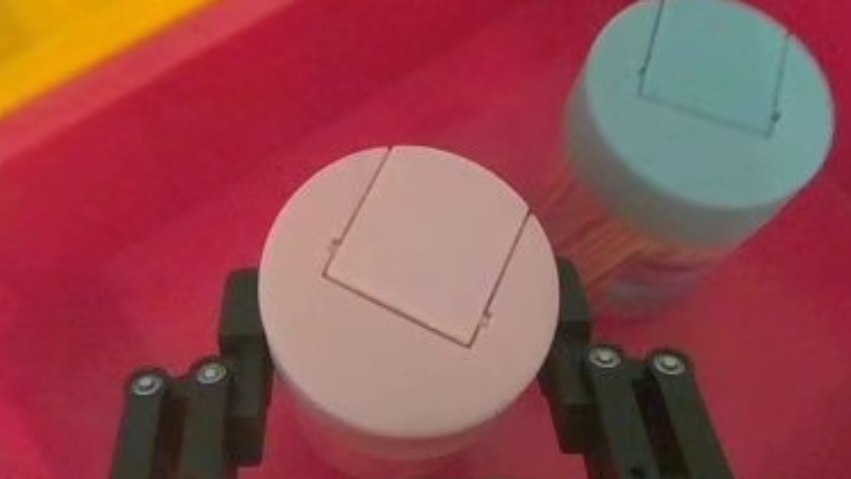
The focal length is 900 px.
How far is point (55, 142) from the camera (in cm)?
18.6
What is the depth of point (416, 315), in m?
0.141
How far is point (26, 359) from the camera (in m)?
0.225
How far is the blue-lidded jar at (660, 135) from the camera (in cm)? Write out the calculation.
Actual span ~ 4.5 cm
Endpoints: (587, 62), (754, 230)
Span in the image = sqrt((754 - 587)**2 + (230 - 62)**2) = 237 px
Distance = focal length * actual span / span in the image = 900 * 4.5 / 237 = 17.1 cm
